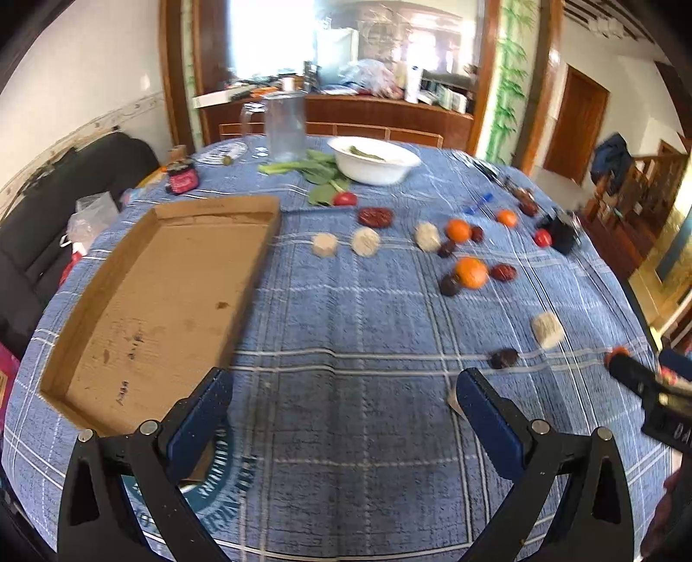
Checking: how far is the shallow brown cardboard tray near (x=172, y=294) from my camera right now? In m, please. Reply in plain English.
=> From where the picture was taken, the shallow brown cardboard tray near (x=172, y=294) is about 0.237 meters away.
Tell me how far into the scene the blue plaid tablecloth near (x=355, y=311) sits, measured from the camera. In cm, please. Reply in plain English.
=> The camera is separated from the blue plaid tablecloth near (x=355, y=311) by 23.7 centimeters.
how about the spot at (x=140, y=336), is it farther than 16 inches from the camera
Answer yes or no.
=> No.
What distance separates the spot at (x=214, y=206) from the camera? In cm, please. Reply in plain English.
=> The estimated depth of the spot at (x=214, y=206) from the camera is 30.5 centimeters.
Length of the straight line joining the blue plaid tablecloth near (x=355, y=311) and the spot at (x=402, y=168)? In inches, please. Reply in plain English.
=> The vector from the blue plaid tablecloth near (x=355, y=311) to the spot at (x=402, y=168) has a length of 10.3 inches.
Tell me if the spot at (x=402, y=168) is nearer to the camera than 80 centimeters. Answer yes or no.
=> Yes.
